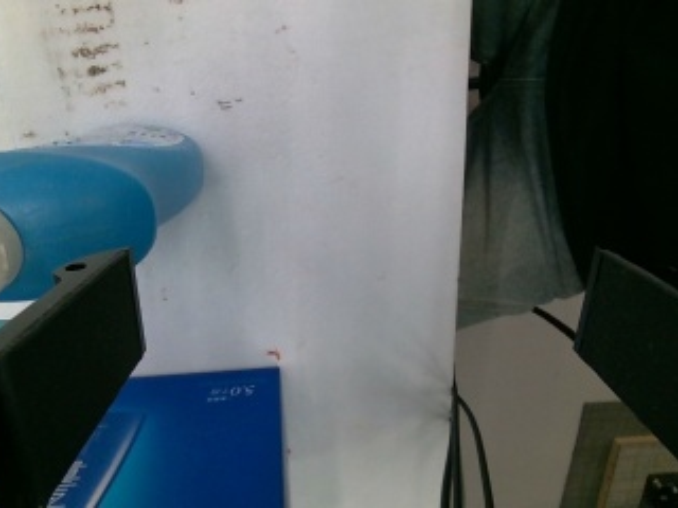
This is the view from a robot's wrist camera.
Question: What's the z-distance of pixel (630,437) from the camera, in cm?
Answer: The depth is 137.9 cm.

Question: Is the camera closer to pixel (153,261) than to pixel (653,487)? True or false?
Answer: true

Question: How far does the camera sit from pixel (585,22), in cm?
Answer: 37.2 cm, roughly.

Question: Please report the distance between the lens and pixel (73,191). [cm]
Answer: Its depth is about 14.6 cm.

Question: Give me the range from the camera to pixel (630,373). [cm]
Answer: The depth is 8.9 cm.

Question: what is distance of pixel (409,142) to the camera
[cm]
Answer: 32.1 cm or so.

